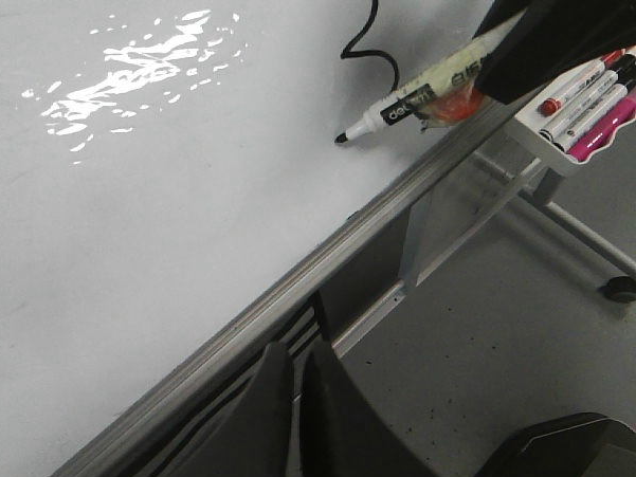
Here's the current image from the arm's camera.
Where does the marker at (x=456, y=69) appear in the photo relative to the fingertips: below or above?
Above
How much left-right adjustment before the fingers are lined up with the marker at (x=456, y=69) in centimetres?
Right 7.3 cm
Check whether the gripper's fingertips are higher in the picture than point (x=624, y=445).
Yes
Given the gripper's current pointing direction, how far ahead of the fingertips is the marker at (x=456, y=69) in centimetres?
14.5 cm
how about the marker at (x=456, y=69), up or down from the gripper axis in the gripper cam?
Up
